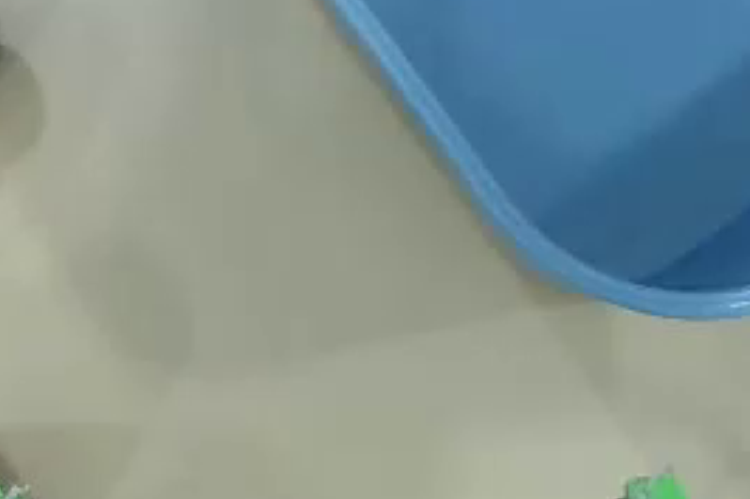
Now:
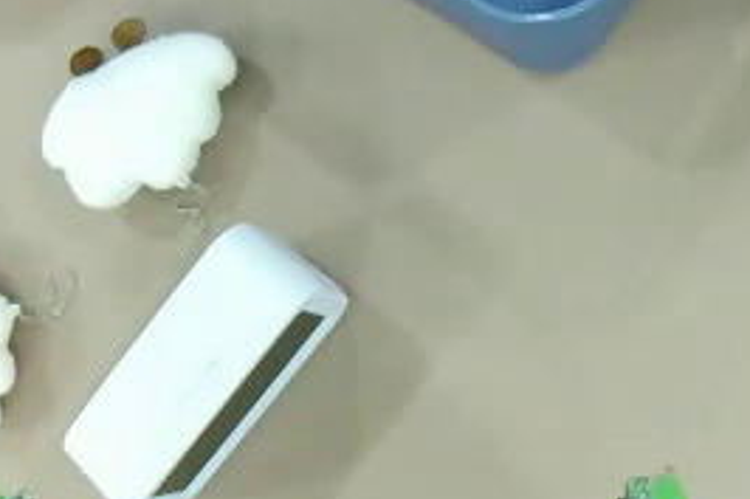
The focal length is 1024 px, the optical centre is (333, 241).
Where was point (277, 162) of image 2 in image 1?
[5, 267]
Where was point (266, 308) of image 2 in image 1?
out of view
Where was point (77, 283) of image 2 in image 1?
out of view
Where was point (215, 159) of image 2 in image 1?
out of view
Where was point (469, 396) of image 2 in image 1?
out of view
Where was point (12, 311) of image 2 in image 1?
out of view
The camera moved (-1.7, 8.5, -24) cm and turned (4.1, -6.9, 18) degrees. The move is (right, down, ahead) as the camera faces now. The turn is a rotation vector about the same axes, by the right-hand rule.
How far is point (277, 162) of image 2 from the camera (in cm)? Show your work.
Match in image 1: (5, 267)
Lens distortion: too large to triangulate
Depth ≈ 50.0 cm
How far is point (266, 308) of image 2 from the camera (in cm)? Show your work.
Match in image 1: out of view, so can't triangulate
Depth ≈ 41.9 cm
